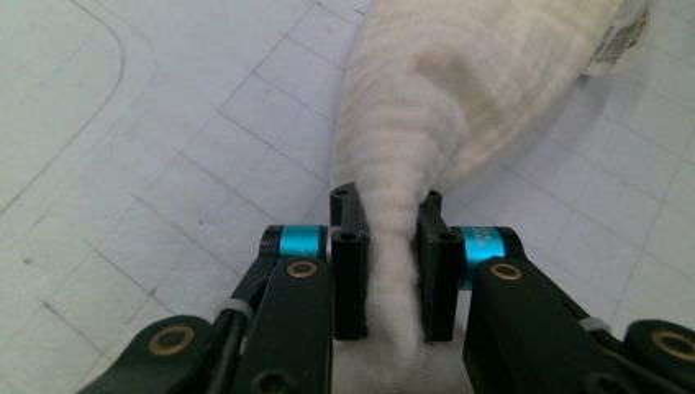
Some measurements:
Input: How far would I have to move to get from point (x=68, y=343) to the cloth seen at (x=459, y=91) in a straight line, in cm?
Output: My estimate is 13.0 cm.
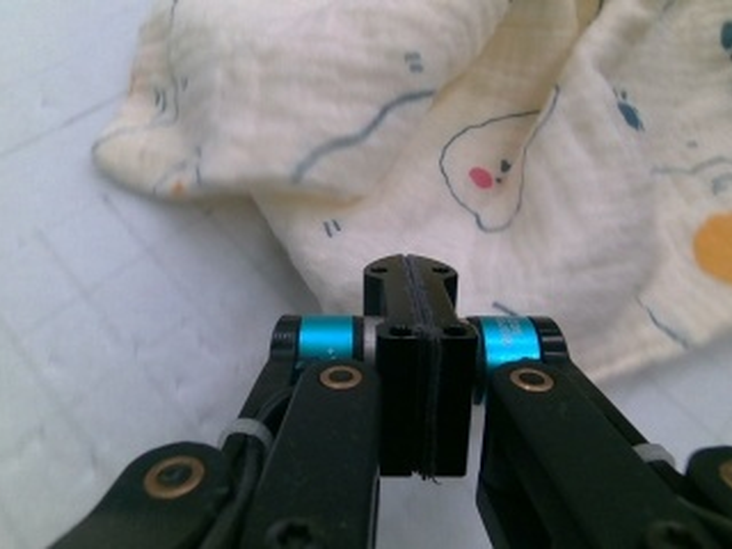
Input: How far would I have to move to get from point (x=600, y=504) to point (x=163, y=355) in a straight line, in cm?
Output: My estimate is 10.7 cm.
